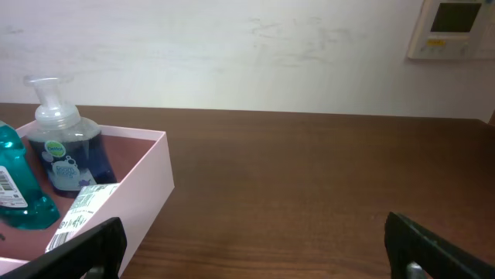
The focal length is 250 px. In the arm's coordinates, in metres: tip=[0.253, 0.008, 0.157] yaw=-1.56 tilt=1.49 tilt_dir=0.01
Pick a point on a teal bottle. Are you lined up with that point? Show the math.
Teal bottle: at (28, 208)
Where the gripper would land if lowered vertically: below the image
Offset right in the image ≈ -0.243 m
Offset up in the image ≈ 0.138 m
Image right, in the arm's axes = (cos(yaw), sin(yaw)) = (cos(-1.56), sin(-1.56)) = (0.011, -1.000)
Image up, in the arm's axes = (-sin(yaw), cos(yaw)) = (1.000, 0.011)
Move = offset right * image right + offset up * image up = -0.243 * (0.011, -1.000) + 0.138 * (1.000, 0.011) = (0.135, 0.245) m
Target = tip + move = (0.253, 0.008) + (0.135, 0.245) = (0.388, 0.253) m
Length of the move = sqrt(0.135^2 + 0.245^2) = 0.280 m
Lined up (within 0.02 m)? 0.280 >= 0.02, so no
